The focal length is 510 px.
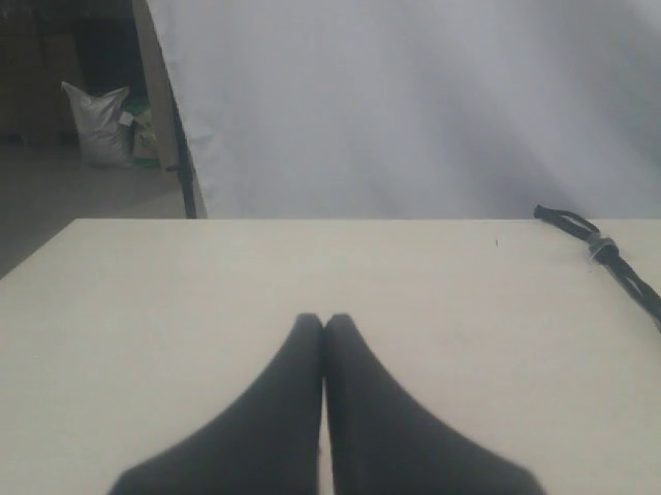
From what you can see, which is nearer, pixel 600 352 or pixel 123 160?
pixel 600 352

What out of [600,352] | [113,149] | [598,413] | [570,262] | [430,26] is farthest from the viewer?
[113,149]

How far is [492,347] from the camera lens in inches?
17.18

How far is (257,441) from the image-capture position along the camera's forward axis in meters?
0.064

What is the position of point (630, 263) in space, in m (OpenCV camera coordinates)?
(0.332, 0.043, 0.564)

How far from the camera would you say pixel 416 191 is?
76.1cm

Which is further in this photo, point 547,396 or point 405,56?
point 405,56

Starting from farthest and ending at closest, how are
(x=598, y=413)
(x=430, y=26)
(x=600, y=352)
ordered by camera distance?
(x=430, y=26)
(x=600, y=352)
(x=598, y=413)

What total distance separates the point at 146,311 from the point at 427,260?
0.999 ft

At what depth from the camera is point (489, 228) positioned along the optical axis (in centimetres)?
65.1

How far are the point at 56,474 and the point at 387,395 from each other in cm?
34.5

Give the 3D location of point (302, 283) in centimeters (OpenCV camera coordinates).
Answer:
(-2.8, 6.3, 54.2)

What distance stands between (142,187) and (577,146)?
1.685m

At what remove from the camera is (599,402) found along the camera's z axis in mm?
374

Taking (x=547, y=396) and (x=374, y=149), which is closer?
(x=547, y=396)

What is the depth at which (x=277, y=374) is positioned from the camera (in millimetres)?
87

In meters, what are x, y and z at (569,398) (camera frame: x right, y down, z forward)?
(0.178, 0.128, 0.379)

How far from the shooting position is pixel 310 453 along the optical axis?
64 millimetres

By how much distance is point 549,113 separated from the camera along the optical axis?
710 millimetres

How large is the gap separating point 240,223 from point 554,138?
45.5cm

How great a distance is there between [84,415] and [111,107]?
1883 mm

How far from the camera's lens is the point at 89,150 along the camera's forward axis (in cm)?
211.9

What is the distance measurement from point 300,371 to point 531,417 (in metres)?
0.334
